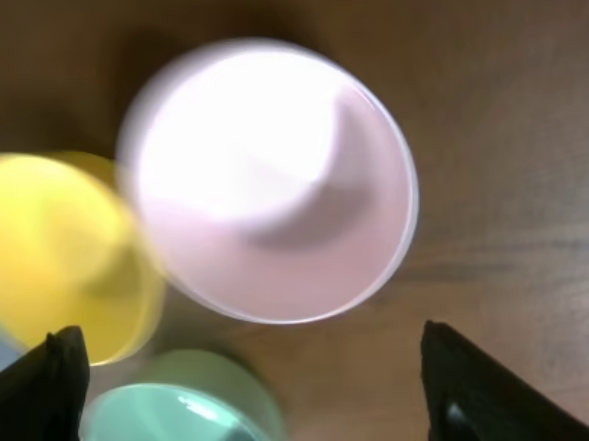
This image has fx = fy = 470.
The picture puts the pink cup at column 268, row 182 at a depth of 25.0 centimetres.
To be level with the teal cup at column 175, row 411, the gripper must still advance 15.2 centimetres.
Horizontally, the pink cup at column 268, row 182 is offset from the gripper to the right.
